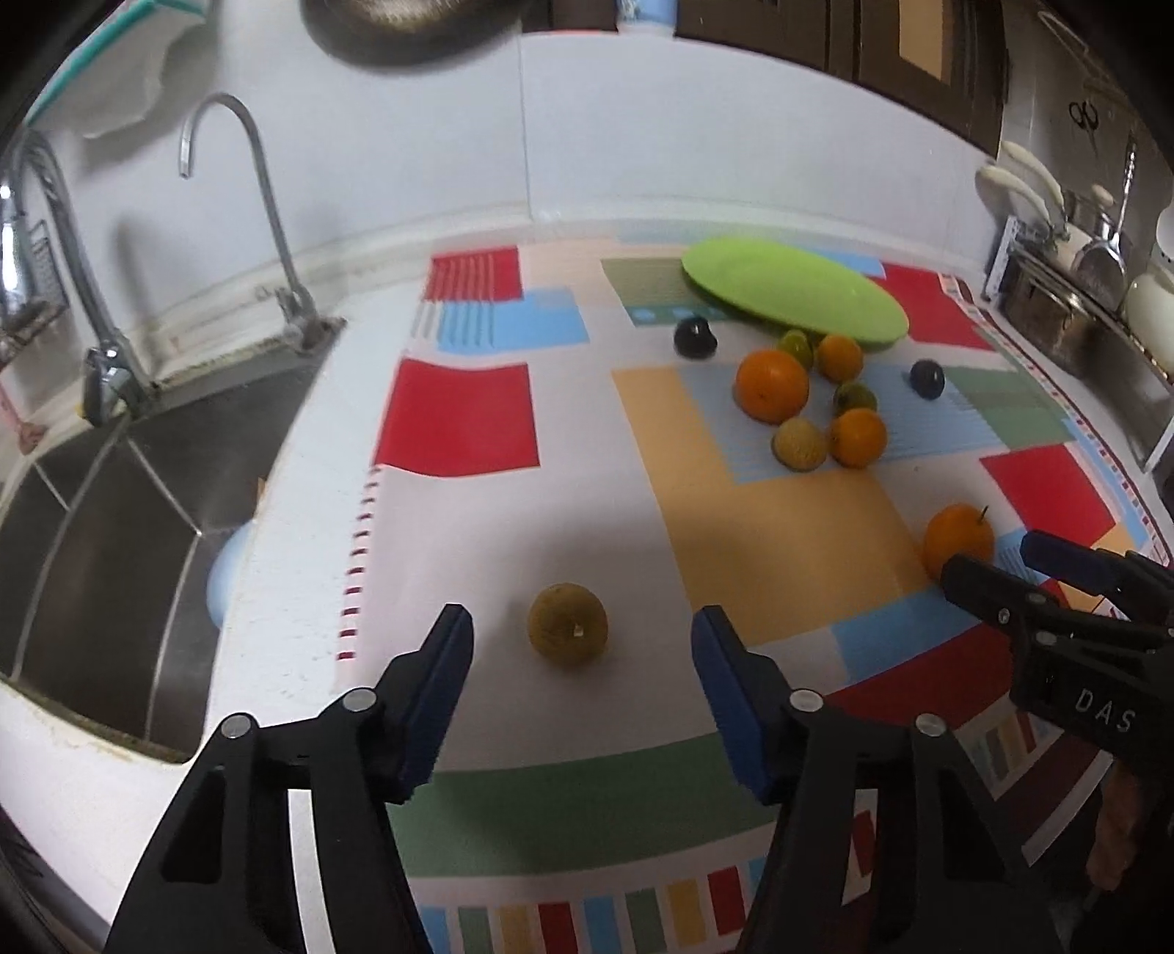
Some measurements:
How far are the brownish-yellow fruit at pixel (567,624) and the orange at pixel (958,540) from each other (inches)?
Around 6.8 inches
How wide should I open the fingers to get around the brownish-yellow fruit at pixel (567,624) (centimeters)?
Around 2.7 centimeters
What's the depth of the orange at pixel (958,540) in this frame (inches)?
Around 5.7 inches
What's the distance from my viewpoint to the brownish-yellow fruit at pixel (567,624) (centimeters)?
Around 14.1 centimeters
